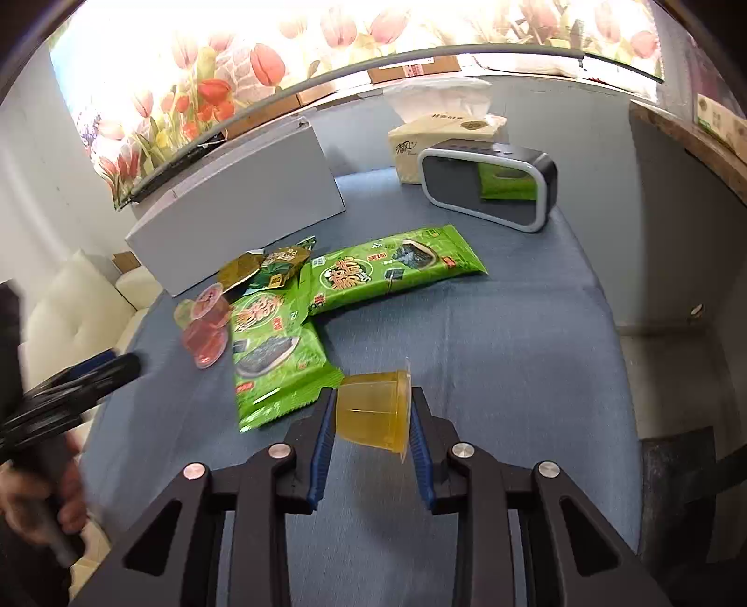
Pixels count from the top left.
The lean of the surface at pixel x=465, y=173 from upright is 3 deg.
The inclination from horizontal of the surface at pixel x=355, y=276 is 9 deg.
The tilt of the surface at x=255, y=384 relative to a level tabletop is 5 deg.
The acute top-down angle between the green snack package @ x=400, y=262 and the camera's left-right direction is 11 deg.
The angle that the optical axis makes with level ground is 44 deg.
